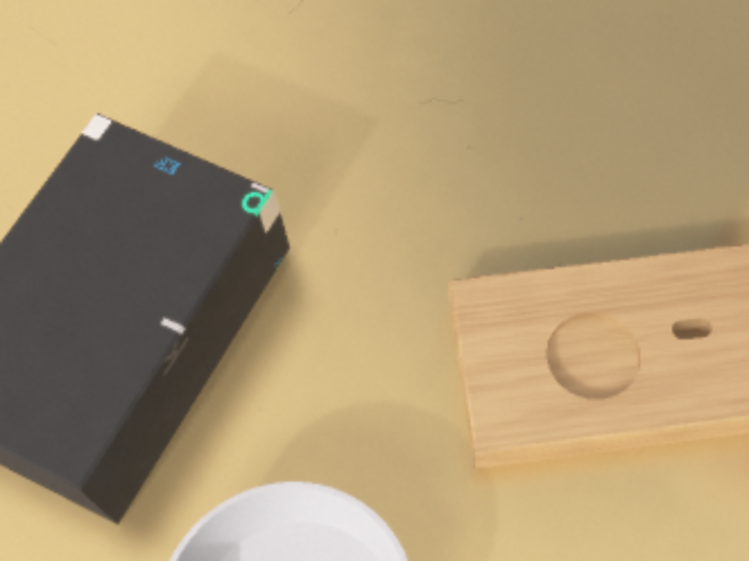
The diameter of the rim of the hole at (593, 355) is 22 millimeters.
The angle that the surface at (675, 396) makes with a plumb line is 90 deg.
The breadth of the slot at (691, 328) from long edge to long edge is 5 millimeters.
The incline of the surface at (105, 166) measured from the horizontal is 0 deg.
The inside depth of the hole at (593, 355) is 3 millimeters.
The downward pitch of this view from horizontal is 63 deg.
